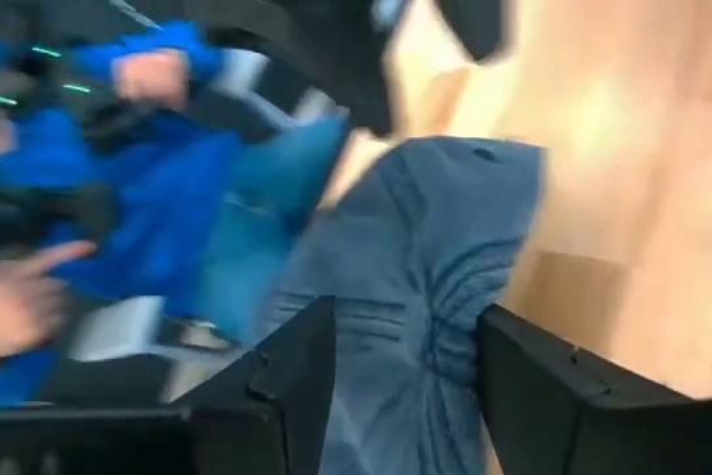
Project the fingertip-to-grey cloth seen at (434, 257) vector onto the approach axis: how long is it? (in millimetres)
Answer:
12
Which side of the fingers is the grey cloth on, and how far over? (in millimetres) Use signs: + is right.
Answer:
9
